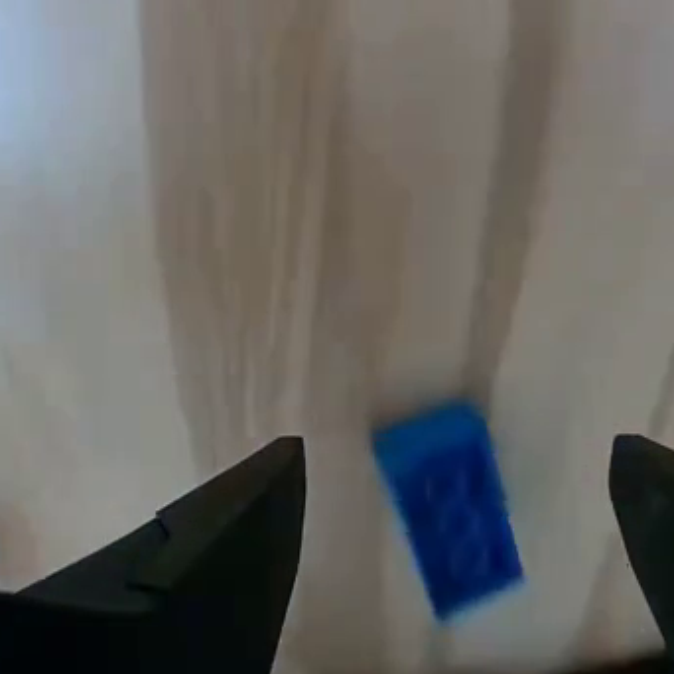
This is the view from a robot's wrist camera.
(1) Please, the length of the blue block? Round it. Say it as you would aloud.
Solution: Seven centimetres.
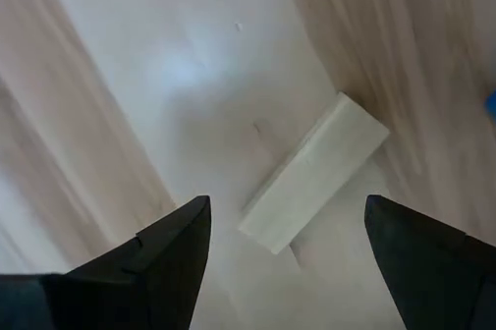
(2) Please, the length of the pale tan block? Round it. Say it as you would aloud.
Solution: Eight centimetres.
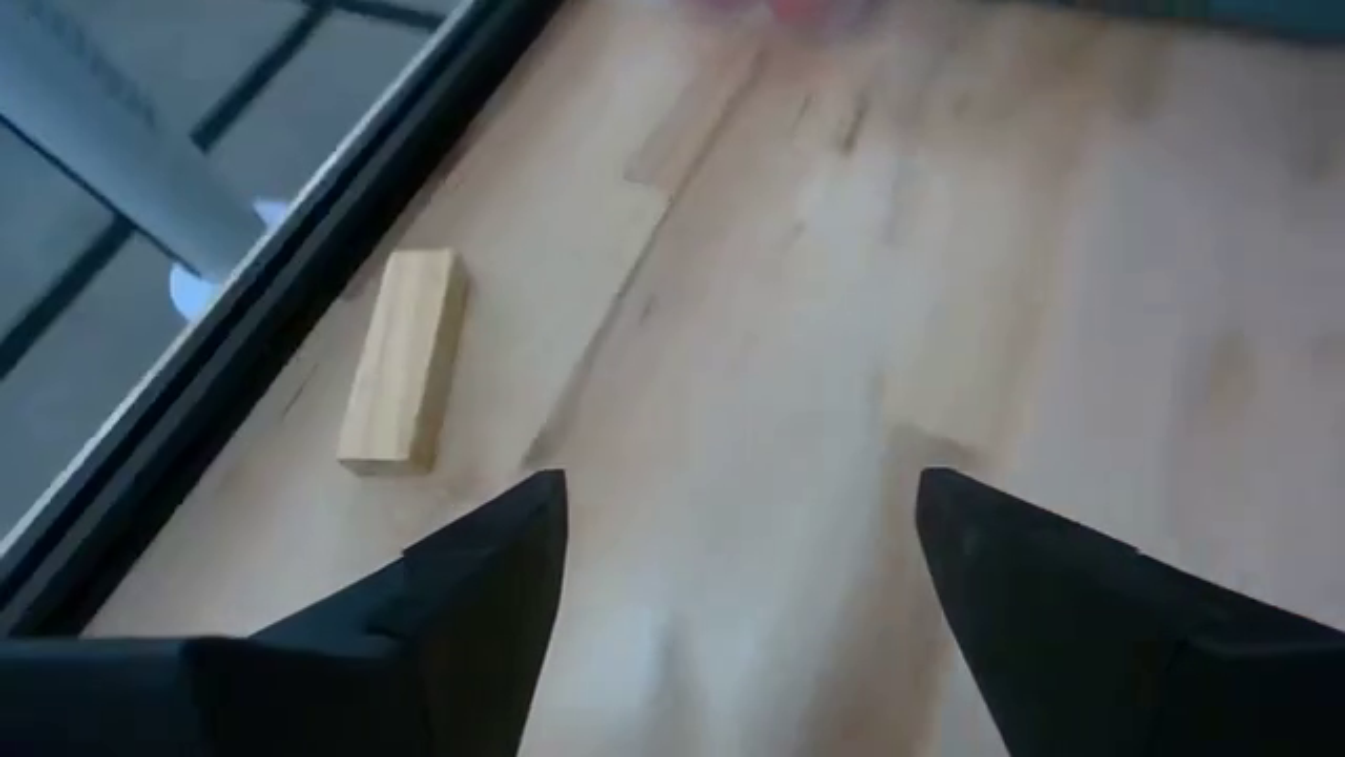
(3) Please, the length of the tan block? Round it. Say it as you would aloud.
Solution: Eight centimetres.
